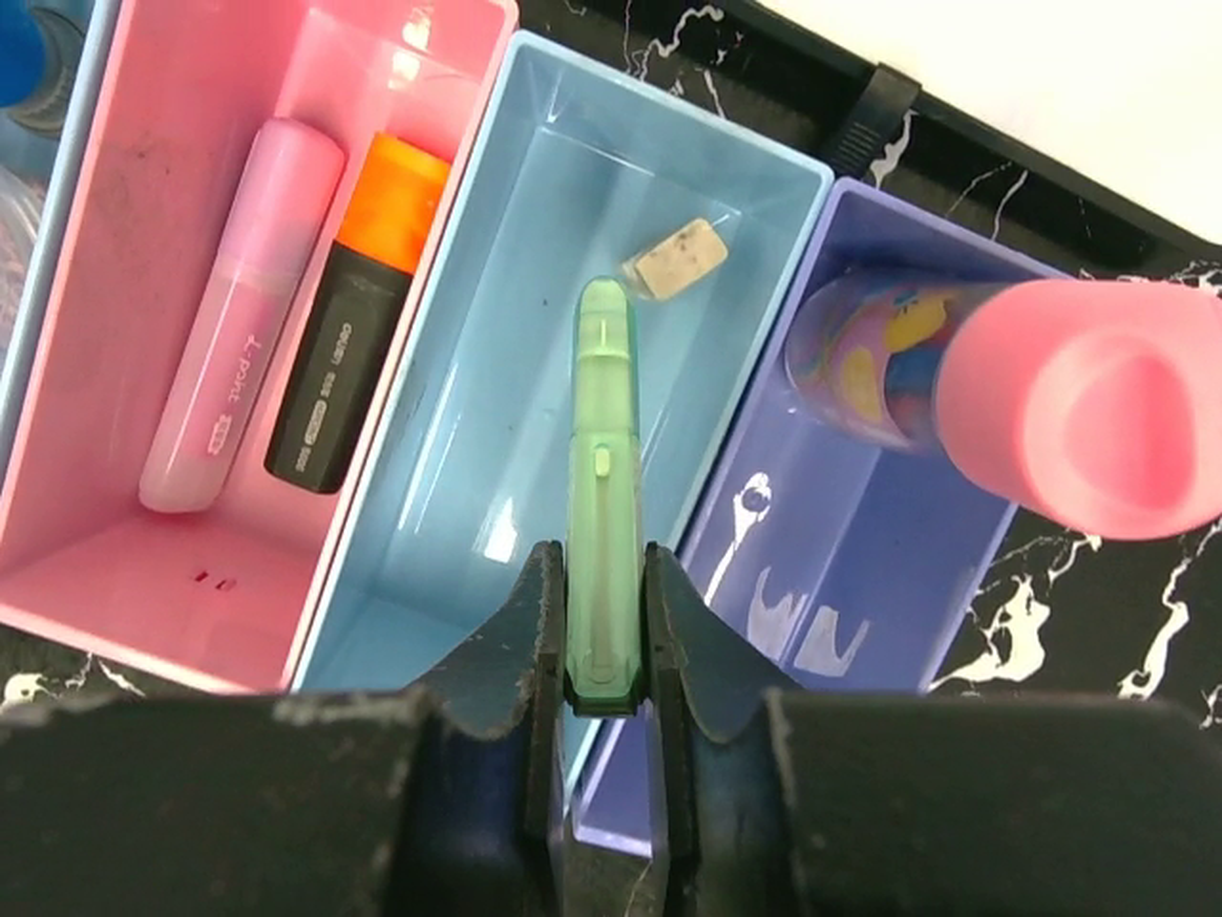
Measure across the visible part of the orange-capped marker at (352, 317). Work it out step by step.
Physical size ~ 10.3 cm
Edges: (295, 482), (413, 147)
Apparent size = sqrt((413 - 295)**2 + (482 - 147)**2) = 355 px
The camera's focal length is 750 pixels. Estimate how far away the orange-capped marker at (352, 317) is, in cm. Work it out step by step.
Distance = focal length * physical size / apparent size = 750 * 10.3 / 355 = 21.8 cm
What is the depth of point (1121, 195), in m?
0.212
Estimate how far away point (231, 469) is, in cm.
23.2
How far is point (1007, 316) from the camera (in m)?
0.129
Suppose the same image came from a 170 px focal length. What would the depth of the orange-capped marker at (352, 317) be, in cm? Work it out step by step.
Distance = focal length * physical size / apparent size = 170 * 10.3 / 355 = 4.9 cm
